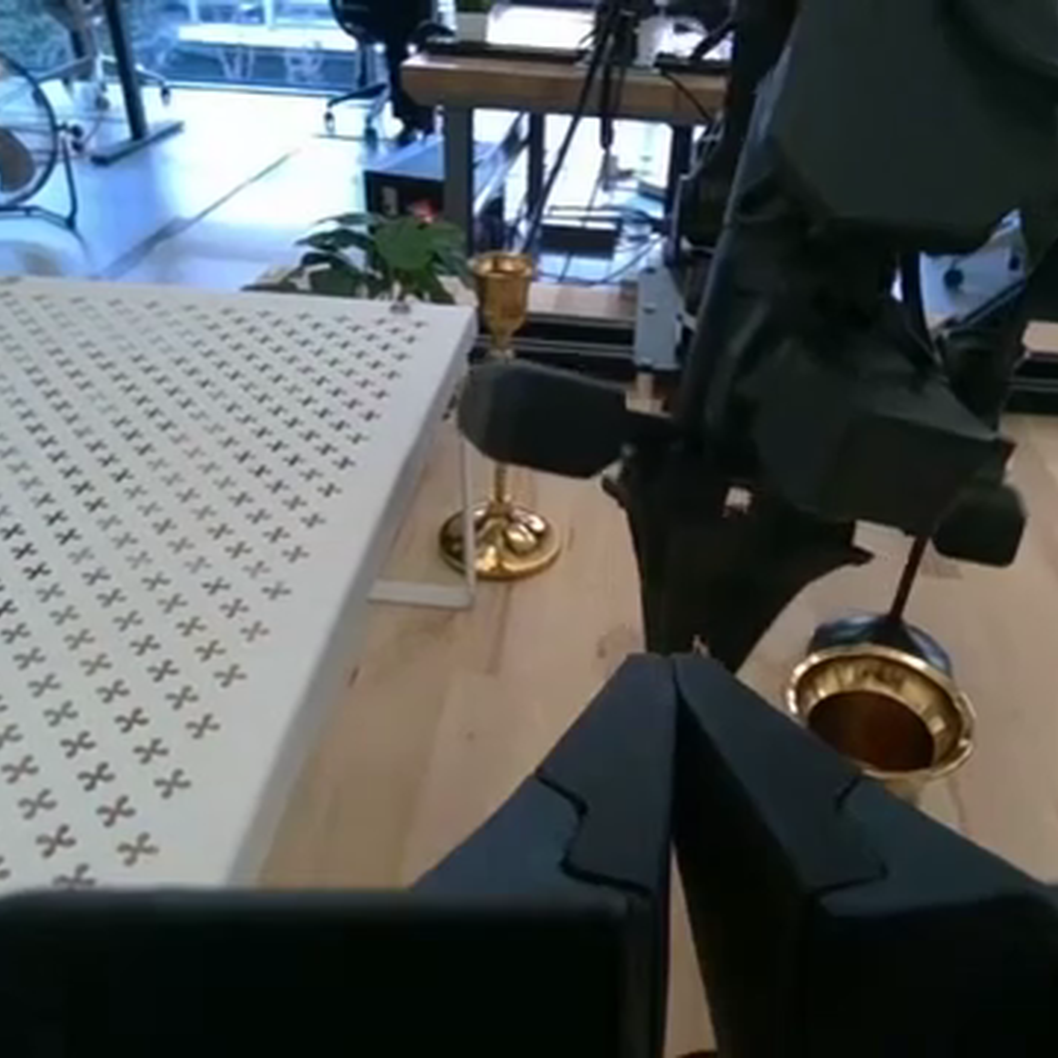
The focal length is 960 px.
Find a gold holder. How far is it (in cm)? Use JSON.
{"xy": [877, 700], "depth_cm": 17.8}
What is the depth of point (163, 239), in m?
3.272
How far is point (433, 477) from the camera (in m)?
0.593
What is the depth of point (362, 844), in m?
0.370
